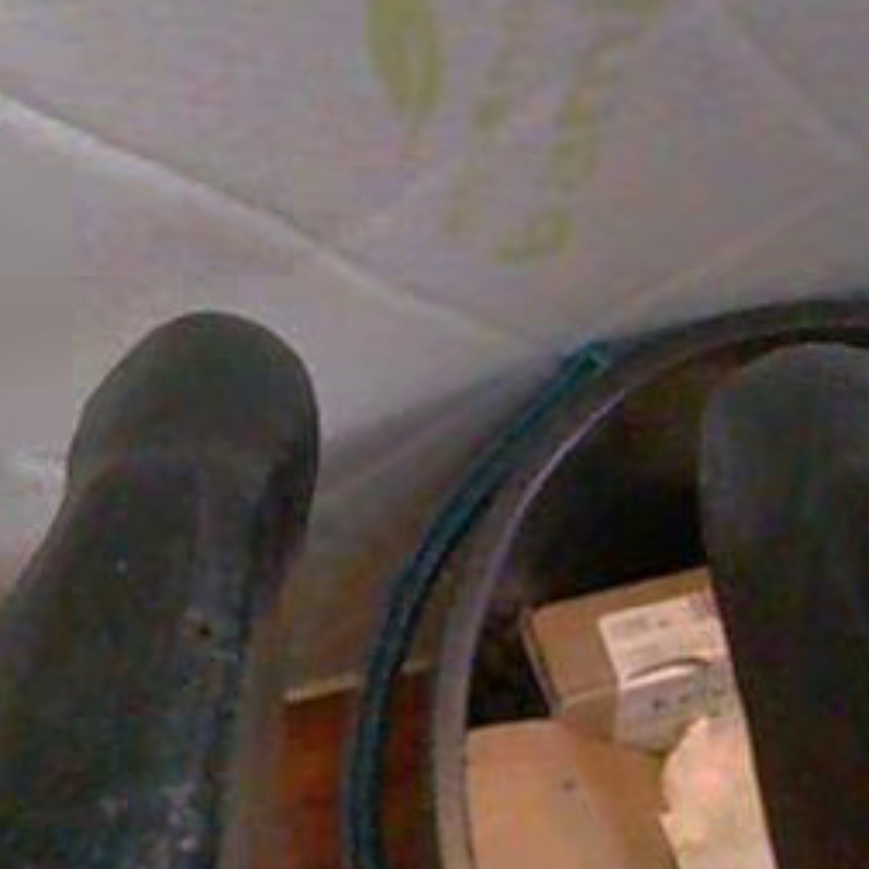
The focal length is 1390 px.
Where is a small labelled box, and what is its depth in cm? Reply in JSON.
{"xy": [629, 660], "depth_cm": 48.6}
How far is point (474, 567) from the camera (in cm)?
36.1
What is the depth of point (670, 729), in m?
0.501
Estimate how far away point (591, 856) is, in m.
0.443
